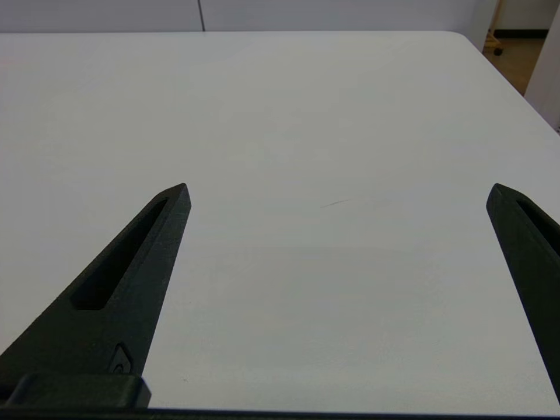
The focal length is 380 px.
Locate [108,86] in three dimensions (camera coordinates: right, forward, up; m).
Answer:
(-0.230, 0.492, 0.167)

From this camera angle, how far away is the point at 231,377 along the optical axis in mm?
219

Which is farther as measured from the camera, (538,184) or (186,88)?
(186,88)

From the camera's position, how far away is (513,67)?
7.496 feet

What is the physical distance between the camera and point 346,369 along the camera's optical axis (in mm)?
222

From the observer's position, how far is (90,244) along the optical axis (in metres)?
0.293

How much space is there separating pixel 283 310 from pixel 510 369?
14.5 cm

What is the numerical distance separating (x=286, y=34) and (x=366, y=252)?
471mm

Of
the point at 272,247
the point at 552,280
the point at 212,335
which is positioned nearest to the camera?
the point at 552,280

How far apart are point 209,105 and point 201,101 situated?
0.016 metres

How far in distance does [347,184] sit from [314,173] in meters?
0.033

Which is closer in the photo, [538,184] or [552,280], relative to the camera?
[552,280]

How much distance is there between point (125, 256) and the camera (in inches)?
3.96

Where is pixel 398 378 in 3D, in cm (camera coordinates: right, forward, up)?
(7.0, 21.8, -10.0)

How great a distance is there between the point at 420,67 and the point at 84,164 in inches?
17.69

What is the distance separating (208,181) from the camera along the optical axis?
0.348 metres

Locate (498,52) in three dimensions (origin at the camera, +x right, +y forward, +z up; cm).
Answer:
(144.2, 245.0, 104.2)

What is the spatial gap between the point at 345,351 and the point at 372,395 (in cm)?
3.0

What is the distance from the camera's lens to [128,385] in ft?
0.213

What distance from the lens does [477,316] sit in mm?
246

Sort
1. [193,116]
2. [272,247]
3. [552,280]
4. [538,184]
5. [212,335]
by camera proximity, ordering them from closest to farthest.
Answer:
[552,280]
[212,335]
[272,247]
[538,184]
[193,116]

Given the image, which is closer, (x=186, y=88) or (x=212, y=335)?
(x=212, y=335)

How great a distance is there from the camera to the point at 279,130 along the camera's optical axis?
15.98 inches
